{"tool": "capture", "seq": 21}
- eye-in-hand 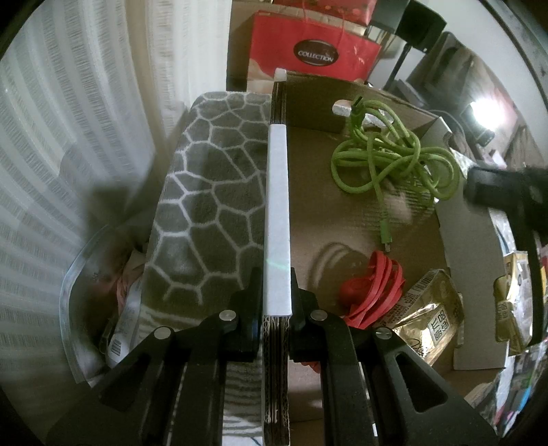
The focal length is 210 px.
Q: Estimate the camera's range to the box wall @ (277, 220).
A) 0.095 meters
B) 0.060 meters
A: A) 0.095 meters
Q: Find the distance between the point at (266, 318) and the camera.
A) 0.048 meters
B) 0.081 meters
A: B) 0.081 meters
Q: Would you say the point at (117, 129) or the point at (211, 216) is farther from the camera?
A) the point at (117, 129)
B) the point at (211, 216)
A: A) the point at (117, 129)
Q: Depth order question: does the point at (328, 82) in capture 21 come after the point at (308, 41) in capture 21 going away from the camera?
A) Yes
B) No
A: B) No
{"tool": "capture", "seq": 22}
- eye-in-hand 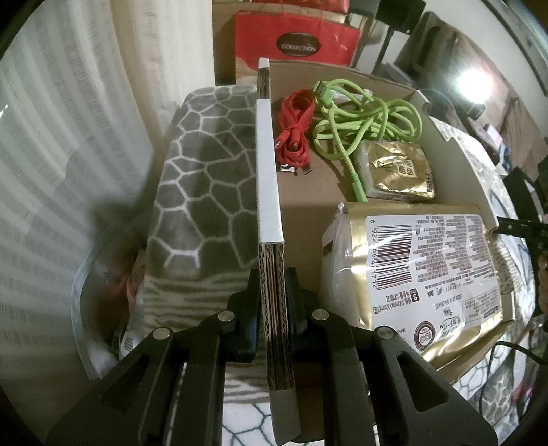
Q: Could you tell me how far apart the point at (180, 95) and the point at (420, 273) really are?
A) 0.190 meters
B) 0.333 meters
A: B) 0.333 meters
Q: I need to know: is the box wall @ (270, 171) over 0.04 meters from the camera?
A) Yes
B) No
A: A) Yes
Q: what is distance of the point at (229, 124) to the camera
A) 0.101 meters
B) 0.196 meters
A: B) 0.196 meters
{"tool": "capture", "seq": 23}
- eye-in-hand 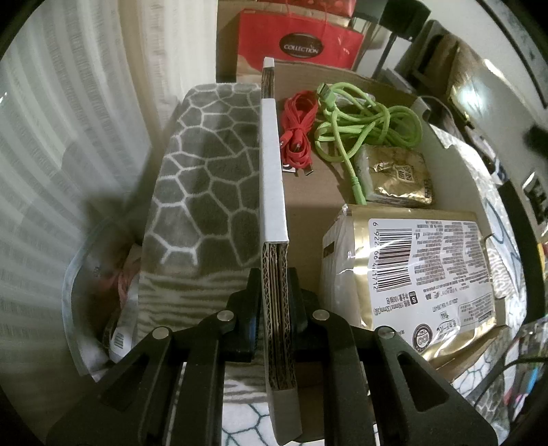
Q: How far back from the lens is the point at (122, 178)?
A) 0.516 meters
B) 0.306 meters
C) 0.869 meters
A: B) 0.306 meters
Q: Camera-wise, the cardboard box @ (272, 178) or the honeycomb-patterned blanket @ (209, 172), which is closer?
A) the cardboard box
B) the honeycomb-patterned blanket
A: A) the cardboard box
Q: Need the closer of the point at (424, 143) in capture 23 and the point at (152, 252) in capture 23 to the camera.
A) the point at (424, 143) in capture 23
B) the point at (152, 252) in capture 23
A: B) the point at (152, 252) in capture 23
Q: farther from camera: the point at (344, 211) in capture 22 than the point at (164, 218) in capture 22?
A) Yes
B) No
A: B) No
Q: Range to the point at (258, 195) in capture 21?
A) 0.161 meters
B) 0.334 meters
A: A) 0.161 meters
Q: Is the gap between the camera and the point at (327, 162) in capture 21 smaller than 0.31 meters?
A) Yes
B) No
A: A) Yes
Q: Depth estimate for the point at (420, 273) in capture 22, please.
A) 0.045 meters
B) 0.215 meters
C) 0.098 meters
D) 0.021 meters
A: C) 0.098 meters
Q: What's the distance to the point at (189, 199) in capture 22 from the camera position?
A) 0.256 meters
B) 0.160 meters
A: B) 0.160 meters
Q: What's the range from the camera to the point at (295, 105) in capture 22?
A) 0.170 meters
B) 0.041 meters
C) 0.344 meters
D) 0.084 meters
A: A) 0.170 meters
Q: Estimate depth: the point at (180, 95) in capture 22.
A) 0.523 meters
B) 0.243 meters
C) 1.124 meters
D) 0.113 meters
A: B) 0.243 meters
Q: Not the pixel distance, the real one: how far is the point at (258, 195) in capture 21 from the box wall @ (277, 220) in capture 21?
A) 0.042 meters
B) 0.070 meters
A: B) 0.070 meters
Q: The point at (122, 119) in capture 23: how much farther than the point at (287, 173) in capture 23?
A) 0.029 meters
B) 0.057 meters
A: B) 0.057 meters
